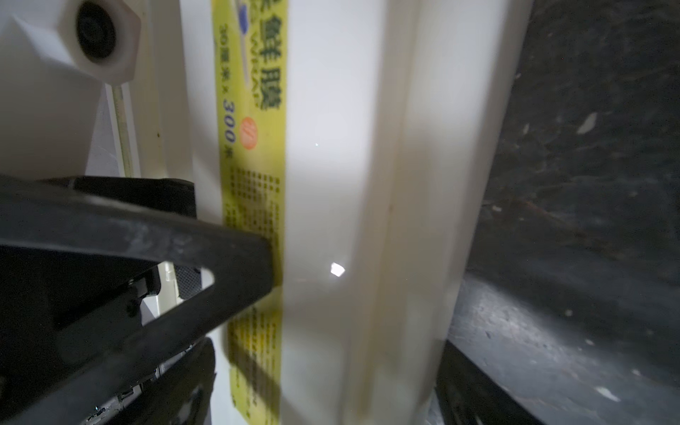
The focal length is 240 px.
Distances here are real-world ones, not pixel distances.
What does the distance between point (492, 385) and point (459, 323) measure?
6.5 centimetres

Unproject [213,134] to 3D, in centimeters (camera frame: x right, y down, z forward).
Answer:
(-3.6, -2.3, 7.4)

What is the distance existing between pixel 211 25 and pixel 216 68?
0.011m

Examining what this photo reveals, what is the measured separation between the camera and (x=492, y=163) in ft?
0.361

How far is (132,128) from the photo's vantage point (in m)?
0.162

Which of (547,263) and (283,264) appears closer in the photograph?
(283,264)

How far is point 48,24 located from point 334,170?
0.097 metres

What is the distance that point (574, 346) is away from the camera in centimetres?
10.1

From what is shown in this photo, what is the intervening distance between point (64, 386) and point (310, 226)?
7.6 cm

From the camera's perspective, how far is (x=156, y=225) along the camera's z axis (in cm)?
6.2

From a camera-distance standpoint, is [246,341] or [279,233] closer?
[279,233]

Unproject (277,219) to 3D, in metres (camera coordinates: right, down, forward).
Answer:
(-0.015, 0.002, 0.068)

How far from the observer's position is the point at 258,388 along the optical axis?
0.291 feet

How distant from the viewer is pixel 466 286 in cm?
12.5

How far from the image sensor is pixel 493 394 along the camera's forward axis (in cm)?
6.6

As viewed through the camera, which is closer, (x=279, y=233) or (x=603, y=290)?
(x=279, y=233)

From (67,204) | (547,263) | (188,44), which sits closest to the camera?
(67,204)

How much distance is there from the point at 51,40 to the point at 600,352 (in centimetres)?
22.2

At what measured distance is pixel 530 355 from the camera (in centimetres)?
11.1

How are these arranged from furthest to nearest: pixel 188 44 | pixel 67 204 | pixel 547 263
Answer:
pixel 547 263
pixel 188 44
pixel 67 204

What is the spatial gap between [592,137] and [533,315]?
0.239 ft

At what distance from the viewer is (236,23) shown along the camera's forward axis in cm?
6.2

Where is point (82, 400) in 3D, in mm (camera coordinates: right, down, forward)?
(-68, 48, 65)
